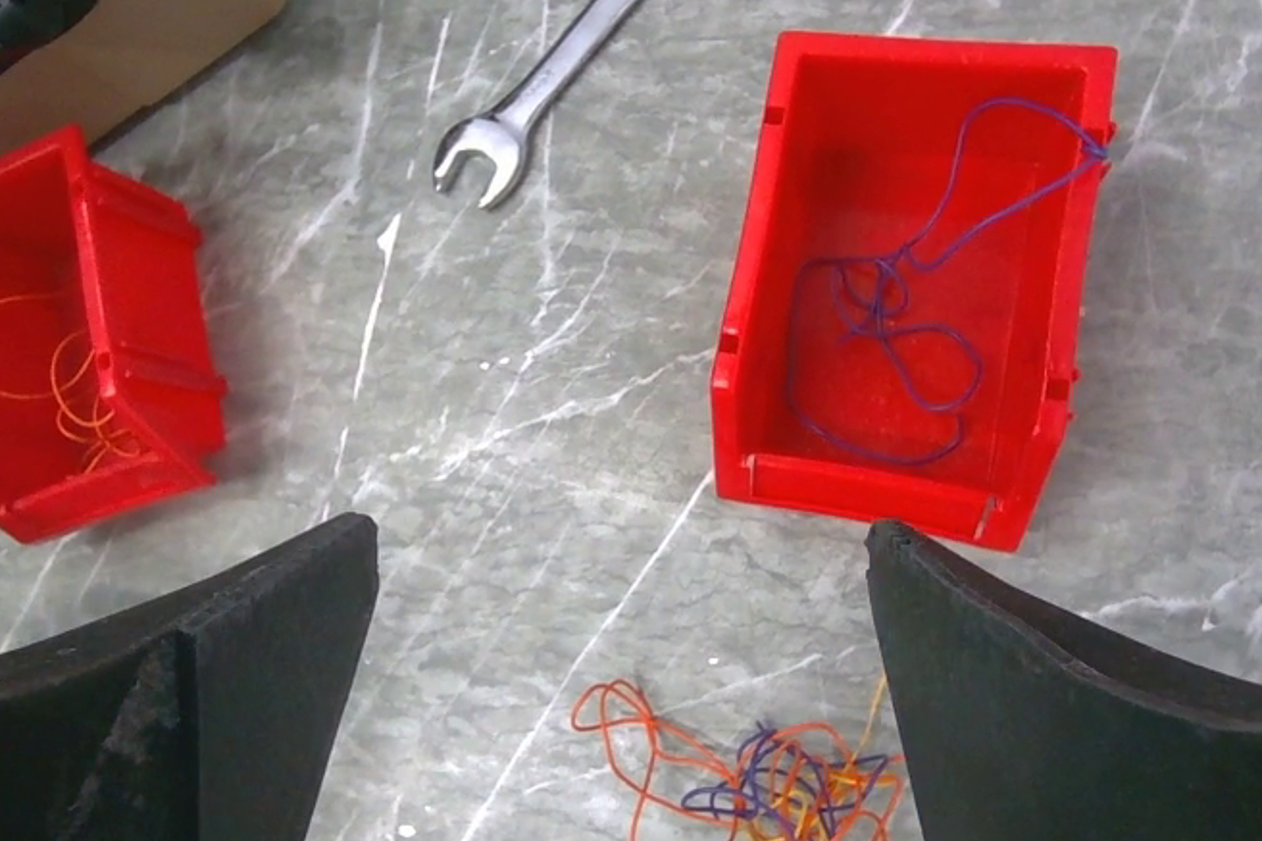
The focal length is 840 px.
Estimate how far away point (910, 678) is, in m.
0.122
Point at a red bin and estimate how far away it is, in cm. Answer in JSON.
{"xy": [66, 383], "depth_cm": 46.8}
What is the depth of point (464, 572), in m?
0.406
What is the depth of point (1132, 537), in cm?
33.8
